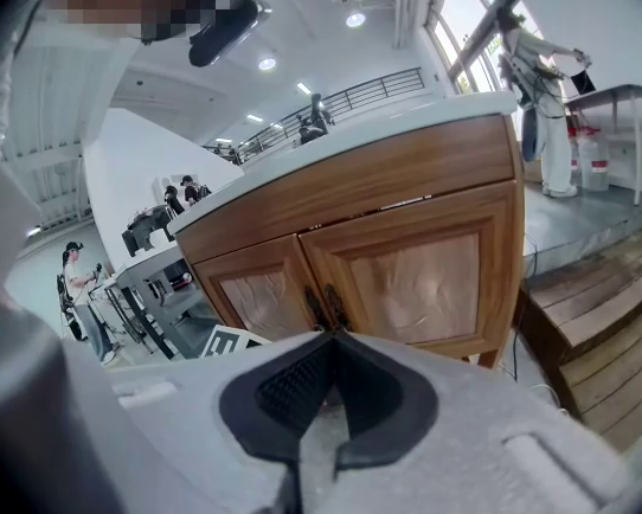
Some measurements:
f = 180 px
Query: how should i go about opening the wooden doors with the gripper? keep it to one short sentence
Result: grip one of the dark handles firmly and pull gently, letting the door swing on its hinge.
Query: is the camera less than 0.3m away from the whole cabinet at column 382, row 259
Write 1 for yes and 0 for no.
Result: 1
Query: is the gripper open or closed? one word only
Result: open
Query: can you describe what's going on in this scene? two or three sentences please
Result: a gripper is right up near a wooden cabinet with a pale countertop, inside a bright, high-ceilinged room. several people are around in the background, some of them near tables and equipment. there are wooden steps on the right and a railing up on an upper level.
